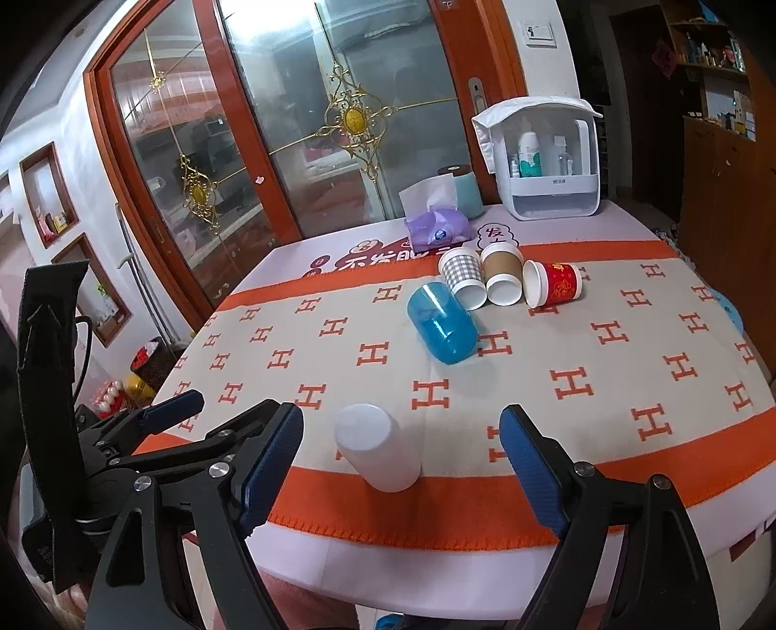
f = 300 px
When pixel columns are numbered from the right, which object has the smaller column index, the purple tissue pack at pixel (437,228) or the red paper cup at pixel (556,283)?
the red paper cup

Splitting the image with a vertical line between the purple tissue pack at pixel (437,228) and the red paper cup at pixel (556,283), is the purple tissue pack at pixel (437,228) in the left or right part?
left

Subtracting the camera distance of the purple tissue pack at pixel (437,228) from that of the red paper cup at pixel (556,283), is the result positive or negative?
negative

